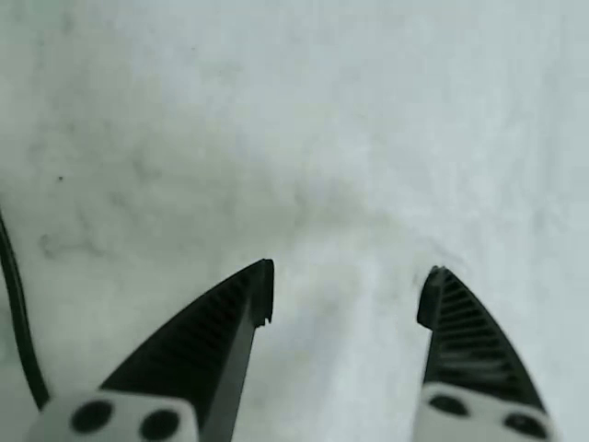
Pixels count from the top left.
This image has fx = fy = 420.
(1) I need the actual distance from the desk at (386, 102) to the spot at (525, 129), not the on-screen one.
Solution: 2.1 in.
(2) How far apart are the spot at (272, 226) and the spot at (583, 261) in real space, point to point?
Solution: 4.7 in.
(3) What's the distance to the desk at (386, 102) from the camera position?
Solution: 6.2 in.
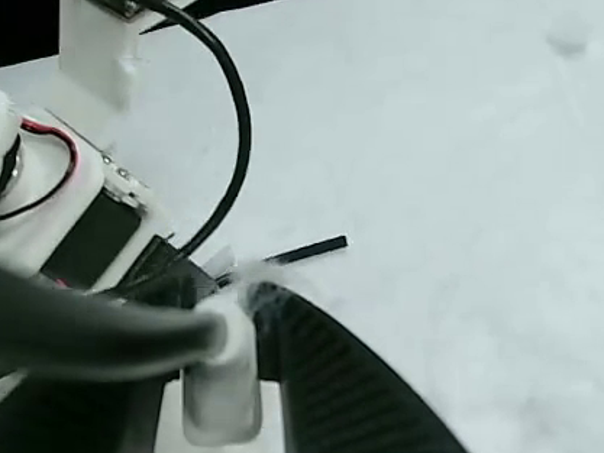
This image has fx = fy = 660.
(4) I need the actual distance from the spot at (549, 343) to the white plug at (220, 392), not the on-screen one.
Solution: 6.1 in.
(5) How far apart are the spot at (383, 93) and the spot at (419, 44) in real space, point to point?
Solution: 1.7 in.
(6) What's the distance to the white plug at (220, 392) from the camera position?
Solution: 4.7 in.
